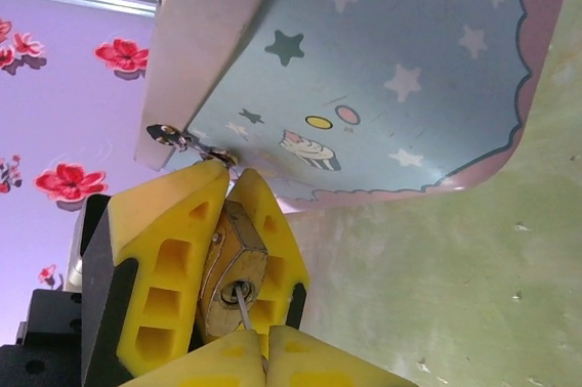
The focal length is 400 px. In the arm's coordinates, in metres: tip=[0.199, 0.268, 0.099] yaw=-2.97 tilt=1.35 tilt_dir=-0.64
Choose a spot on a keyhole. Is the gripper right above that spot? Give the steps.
Keyhole: at (232, 294)
Going straight down, the gripper lands at: (549, 338)
Gap right in the image ≈ -0.011 m
Gap up in the image ≈ 0.013 m
Image right, in the arm's axes = (cos(yaw), sin(yaw)) = (cos(-2.97), sin(-2.97)) = (-0.985, -0.171)
Image up, in the arm's axes = (-sin(yaw), cos(yaw)) = (0.171, -0.985)
Move = gap right × image right + gap up × image up = -0.011 × (-0.985, -0.171) + 0.013 × (0.171, -0.985) = (0.013, -0.011) m
New position = tip + move = (0.199, 0.268) + (0.013, -0.011) = (0.212, 0.257) m
Distance to move = √(0.013² + (-0.011)²) = 0.017 m
Lined up (within 0.02 m)? 0.017 < 0.02, so yes
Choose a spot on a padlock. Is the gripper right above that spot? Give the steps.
Padlock: at (232, 268)
Going straight down, the gripper lands at: (549, 338)
Gap right in the image ≈ -0.004 m
Gap up in the image ≈ 0.019 m
Image right, in the arm's axes = (cos(yaw), sin(yaw)) = (cos(-2.97), sin(-2.97)) = (-0.985, -0.171)
Image up, in the arm's axes = (-sin(yaw), cos(yaw)) = (0.171, -0.985)
Move = gap right × image right + gap up × image up = -0.004 × (-0.985, -0.171) + 0.019 × (0.171, -0.985) = (0.007, -0.018) m
New position = tip + move = (0.199, 0.268) + (0.007, -0.018) = (0.206, 0.250) m
Distance to move = √(0.007² + (-0.018)²) = 0.019 m
Lined up (within 0.02 m)? 0.019 < 0.02, so yes
